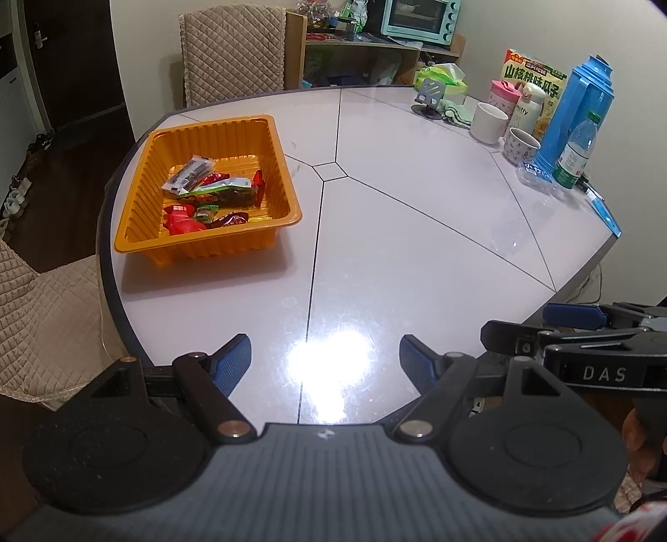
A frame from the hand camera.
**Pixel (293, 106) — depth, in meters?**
0.656 meters

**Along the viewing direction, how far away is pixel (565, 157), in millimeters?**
499 millimeters

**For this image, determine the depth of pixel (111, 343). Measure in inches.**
11.6 inches

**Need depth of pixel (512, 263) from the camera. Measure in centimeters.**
42.1 centimeters

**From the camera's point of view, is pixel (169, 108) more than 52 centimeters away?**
Yes

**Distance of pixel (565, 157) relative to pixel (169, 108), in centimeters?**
161.4 centimeters

